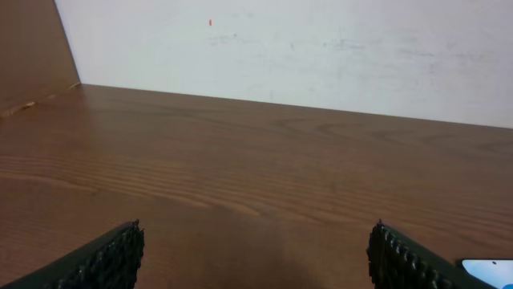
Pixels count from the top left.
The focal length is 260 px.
In end-effector terms, how much left/right and up/down until the tool tip points at the phone? Answer in a sentence. Answer: Shift it 0.24 meters to the right and 0.16 meters down.
How far is it, along the gripper's heading, from the fingertips to the phone? Tell me briefly. Answer: About 0.11 meters along the axis.
